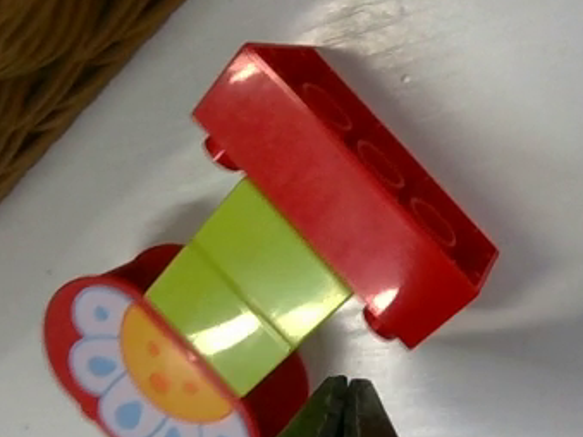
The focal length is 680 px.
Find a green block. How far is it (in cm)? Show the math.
Pixel: (251, 245)
Opposite edges: (217, 208), (323, 321)
Span in the image = sqrt((323 - 217)^2 + (321 - 208)^2) = 155 px
True span: about 3.1 cm
Depth = focal length * true span / span in the image = 680 * 3.1 / 155 = 13.6 cm
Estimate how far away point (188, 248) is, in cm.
14.2
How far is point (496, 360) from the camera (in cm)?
16.3
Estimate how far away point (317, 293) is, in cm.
13.8
